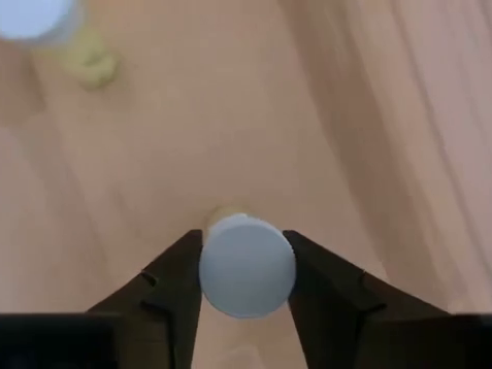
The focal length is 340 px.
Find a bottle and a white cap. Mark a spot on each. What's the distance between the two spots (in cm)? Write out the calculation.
Bottle: pixel (41, 23), depth: about 8.5 cm
White cap: pixel (248, 267), depth: about 8.8 cm
Offset across the image: about 8.2 cm
Depth offset = 8.8 - 8.5 = 0.3 cm
Straight-line distance = sqrt(offset across the image^2 + depth offset^2) = sqrt(8.2^2 + 0.3^2) = 8.2 cm
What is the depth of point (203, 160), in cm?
15.0
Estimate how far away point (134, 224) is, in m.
0.149
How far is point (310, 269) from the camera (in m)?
0.081
